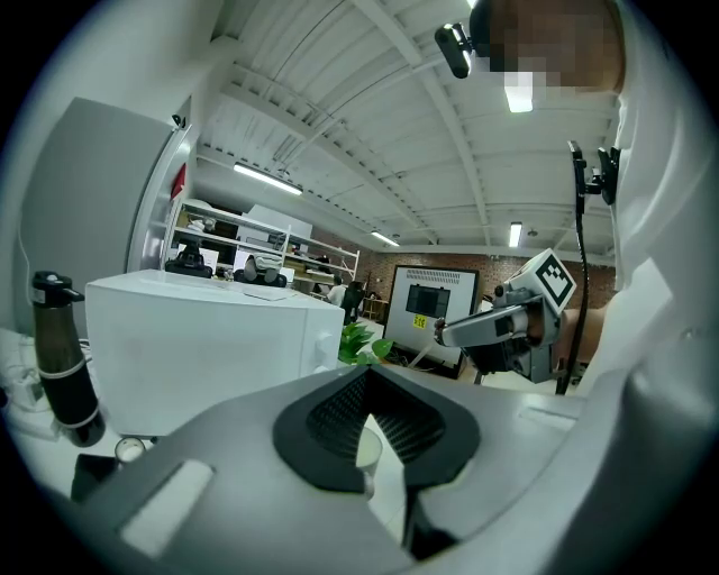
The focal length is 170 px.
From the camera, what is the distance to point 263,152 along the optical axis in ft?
6.983

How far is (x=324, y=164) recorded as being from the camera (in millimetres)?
2440

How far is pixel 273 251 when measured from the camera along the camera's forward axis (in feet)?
9.684

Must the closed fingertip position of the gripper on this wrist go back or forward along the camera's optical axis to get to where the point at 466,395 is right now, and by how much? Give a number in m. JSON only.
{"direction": "back", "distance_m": 0.051}

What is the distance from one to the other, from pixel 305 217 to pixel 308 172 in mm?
1309

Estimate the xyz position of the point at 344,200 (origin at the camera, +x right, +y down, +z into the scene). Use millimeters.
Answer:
(-420, -1959, 3612)

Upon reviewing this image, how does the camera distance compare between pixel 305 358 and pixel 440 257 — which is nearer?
pixel 305 358

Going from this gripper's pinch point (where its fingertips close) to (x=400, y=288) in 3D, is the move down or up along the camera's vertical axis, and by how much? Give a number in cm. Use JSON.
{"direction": "up", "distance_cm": 4.4}

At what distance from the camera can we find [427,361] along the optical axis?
0.727 m

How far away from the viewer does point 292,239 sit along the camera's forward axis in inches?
132.07

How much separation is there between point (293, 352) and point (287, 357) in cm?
1.6

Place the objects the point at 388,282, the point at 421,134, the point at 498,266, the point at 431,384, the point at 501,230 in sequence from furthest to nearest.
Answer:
the point at 388,282
the point at 498,266
the point at 501,230
the point at 421,134
the point at 431,384

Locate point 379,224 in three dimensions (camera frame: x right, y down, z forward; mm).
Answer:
(447, -1712, 4486)

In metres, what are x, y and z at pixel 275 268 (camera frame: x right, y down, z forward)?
(-0.823, -0.165, 1.502)

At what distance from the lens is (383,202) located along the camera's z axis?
135.78 inches

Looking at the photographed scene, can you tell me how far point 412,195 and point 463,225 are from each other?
1.442 m

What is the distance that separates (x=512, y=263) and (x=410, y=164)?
3.626 metres

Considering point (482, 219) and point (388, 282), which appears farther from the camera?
point (388, 282)

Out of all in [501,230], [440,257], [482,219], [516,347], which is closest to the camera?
[516,347]

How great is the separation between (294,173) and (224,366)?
11.630 feet

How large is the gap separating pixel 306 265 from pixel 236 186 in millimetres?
2269

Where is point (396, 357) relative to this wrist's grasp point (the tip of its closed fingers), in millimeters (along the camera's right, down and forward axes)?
(148, 282, 645)

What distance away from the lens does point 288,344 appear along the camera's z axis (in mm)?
284

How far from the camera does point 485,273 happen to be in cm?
389.8

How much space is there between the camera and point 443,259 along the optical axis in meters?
4.582

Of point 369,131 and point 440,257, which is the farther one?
point 440,257

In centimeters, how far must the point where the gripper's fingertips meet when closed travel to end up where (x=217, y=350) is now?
24.5
